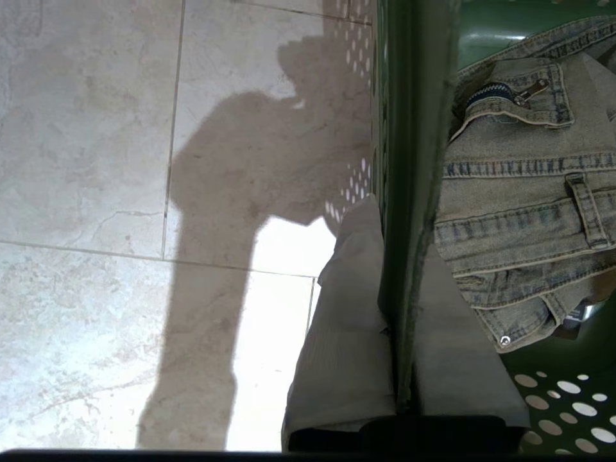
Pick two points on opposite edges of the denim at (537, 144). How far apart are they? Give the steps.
Real span ≈ 22.7 cm
Edge pixels: (499, 53), (603, 298)
Span in pixels = sqrt((603 - 499)^2 + (298 - 53)^2) = 266 px
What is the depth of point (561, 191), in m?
0.31
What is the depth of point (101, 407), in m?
0.60
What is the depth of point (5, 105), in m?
0.54
